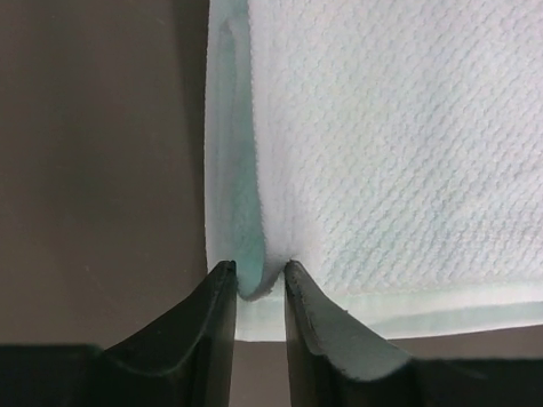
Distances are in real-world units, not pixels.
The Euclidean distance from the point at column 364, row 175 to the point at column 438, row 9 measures 2 in.
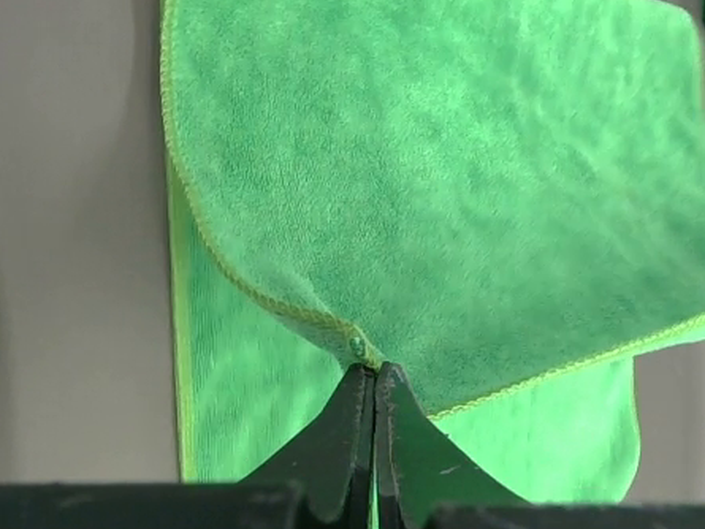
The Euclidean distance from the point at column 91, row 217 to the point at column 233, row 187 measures 2 in.
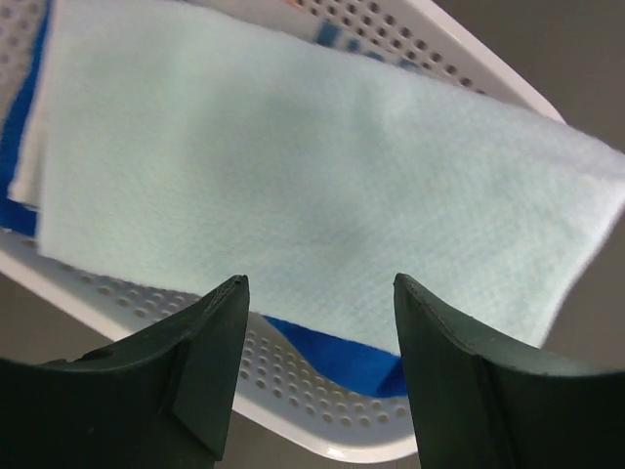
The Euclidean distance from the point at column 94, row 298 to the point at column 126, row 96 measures 4 in.
